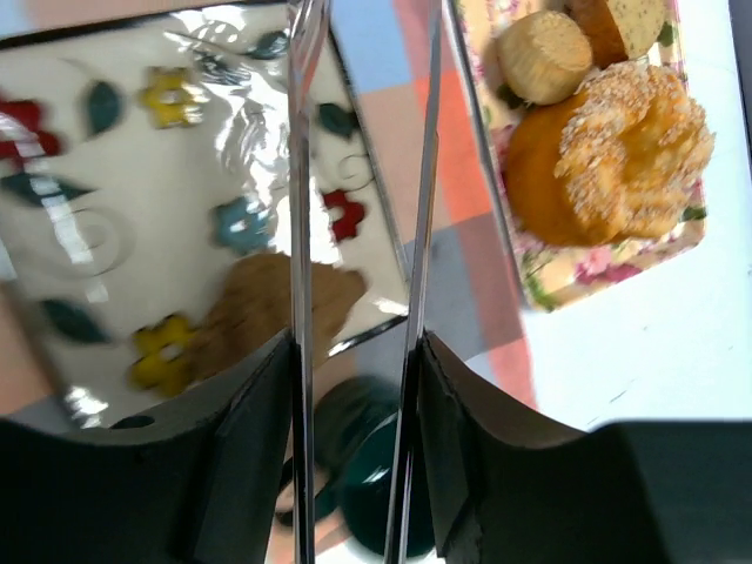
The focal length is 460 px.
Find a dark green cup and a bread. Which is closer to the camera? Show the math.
Dark green cup: at (356, 416), depth: about 26.2 cm
Bread: at (544, 49), depth: about 30.4 cm
Comparison: 26.2 < 30.4
Closer to the camera: dark green cup
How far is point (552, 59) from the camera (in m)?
0.30
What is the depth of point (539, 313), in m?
0.38
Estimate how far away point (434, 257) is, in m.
0.33
